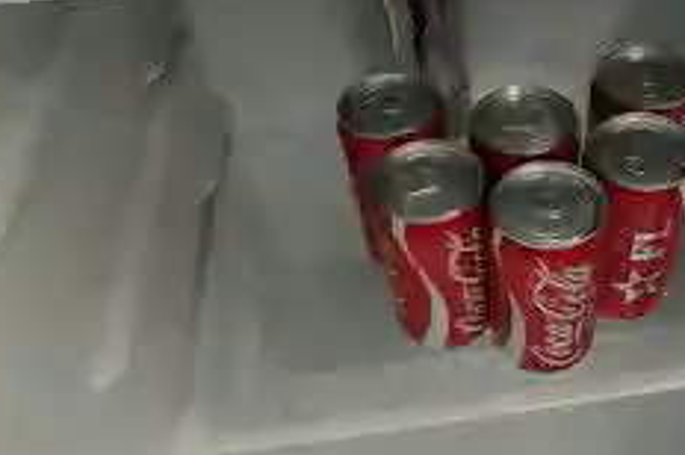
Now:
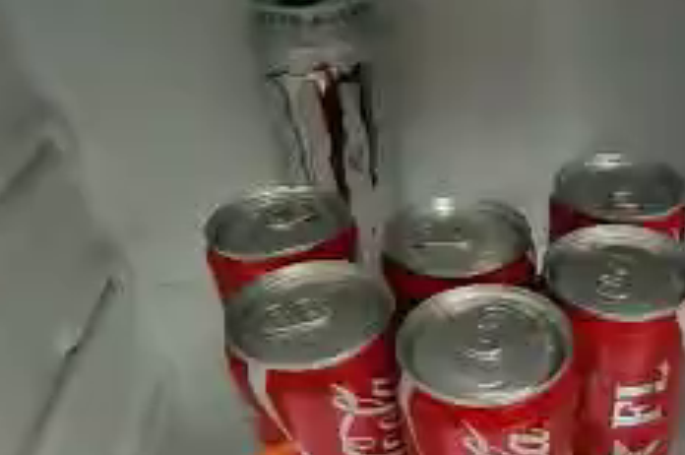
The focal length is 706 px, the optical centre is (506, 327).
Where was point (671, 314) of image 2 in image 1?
[676, 186]
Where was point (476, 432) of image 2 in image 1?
[543, 265]
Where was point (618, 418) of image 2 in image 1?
[634, 254]
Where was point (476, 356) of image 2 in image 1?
[544, 215]
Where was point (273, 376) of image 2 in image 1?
[408, 226]
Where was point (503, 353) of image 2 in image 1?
[561, 213]
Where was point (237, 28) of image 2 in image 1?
out of view
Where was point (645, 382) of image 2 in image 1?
[654, 231]
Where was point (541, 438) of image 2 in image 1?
[585, 269]
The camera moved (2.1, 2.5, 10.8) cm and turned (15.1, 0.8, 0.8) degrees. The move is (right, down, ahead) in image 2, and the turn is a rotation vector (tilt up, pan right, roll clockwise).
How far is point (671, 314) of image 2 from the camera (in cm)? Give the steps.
Match in image 1: (676, 186)
Lens distortion: small
Corrected for the turn = (676, 186) rotated by (-15.1, -0.8, -0.8) degrees = (662, 372)
Disparity in y = 372 − 314 = 58 px
Pixels from centre = 372 − 327 = 45 px
Depth = (focal length × move down − pixels from centre × move ahead) / disparity = (706 × 2.5 − 45 × 10.8) / 58 = (1765 − 486) / 58 = 1279 / 58 = 22.1 cm
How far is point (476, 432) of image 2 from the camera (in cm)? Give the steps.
Match in image 1: (543, 265)
Lens distortion: small
Corrected for the turn = (543, 265) rotated by (-15.1, -0.8, -0.8) degrees = (534, 452)
Disparity in x = 534 − 476 = 58 px
Pixels from centre = 534 − 506 = 28 px
Depth = (focal length × move right − pixels from centre × move ahead) / disparity = (706 × 2.1 − 28 × 10.8) / 58 = (1482.6 − 302.4) / 58 = 1180.2 / 58 = 20.3 cm
